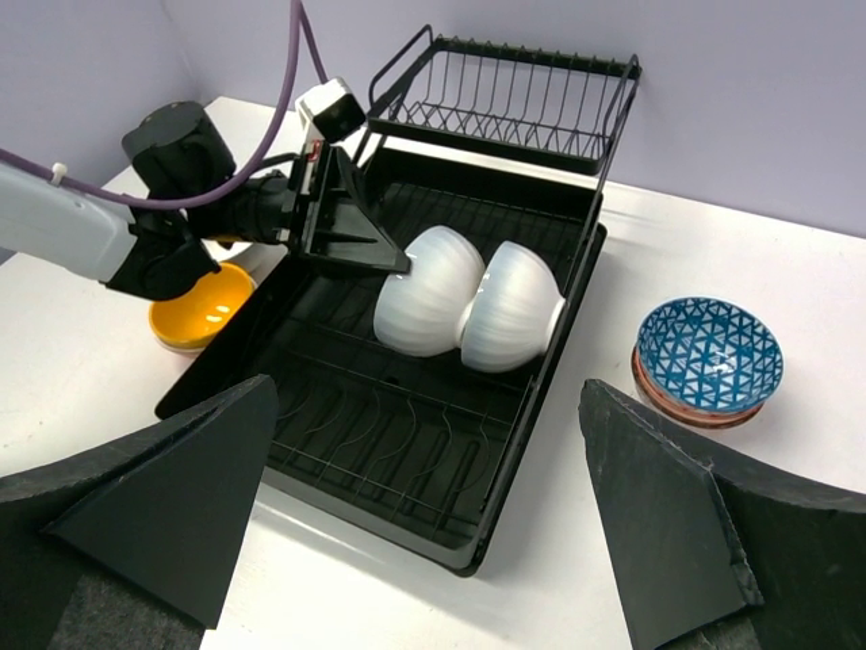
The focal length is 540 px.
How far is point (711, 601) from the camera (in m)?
0.075
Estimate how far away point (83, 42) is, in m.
0.790
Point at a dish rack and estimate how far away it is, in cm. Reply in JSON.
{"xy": [403, 446], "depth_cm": 48.9}
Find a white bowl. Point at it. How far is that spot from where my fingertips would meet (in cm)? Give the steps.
Where the fingertips would meet: pixel (424, 390), depth: about 14.9 cm
White bowl: pixel (420, 318), depth: about 43.2 cm
Ahead = object depth - fingertip depth = 43.2 - 14.9 = 28.3 cm
Right of the fingertips: about -1.4 cm
Down from the fingertips: about -2.2 cm
Distance = sqrt(ahead^2 + right^2 + down^2) = sqrt(28.3^2 + (-1.4)^2 + (-2.2)^2) = 28.4 cm
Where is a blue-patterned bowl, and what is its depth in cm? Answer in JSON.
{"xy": [705, 351], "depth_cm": 50.7}
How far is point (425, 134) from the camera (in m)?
0.572
